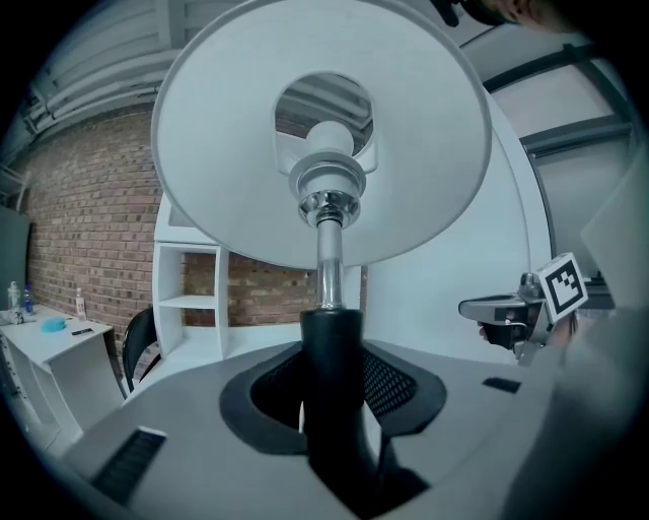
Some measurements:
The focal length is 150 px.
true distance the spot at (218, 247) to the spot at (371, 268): 104.3 centimetres
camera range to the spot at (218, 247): 53.6 centimetres
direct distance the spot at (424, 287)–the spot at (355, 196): 91.6 centimetres
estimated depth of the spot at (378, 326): 109.9 centimetres
